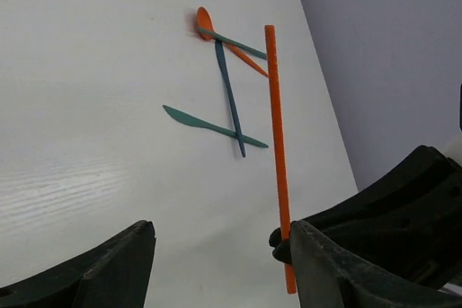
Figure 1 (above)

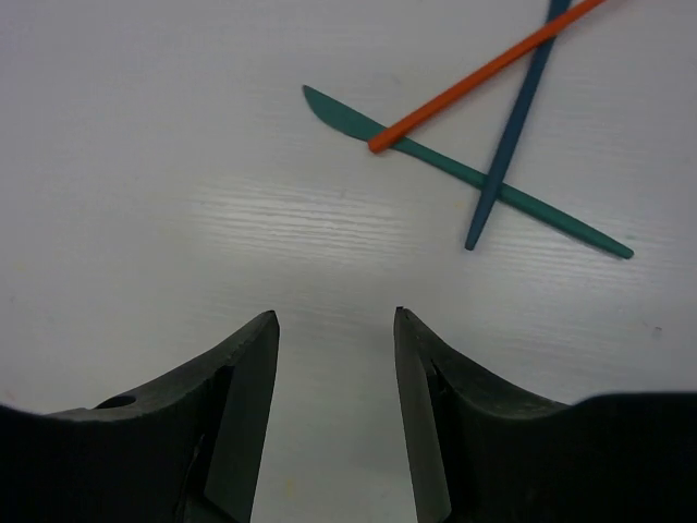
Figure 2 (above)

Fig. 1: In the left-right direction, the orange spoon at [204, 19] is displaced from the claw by 35 mm left.
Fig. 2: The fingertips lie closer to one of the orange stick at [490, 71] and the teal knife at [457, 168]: the teal knife.
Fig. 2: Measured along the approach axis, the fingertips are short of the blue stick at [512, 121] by 115 mm.
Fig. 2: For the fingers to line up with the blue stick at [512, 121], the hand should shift 88 mm right.
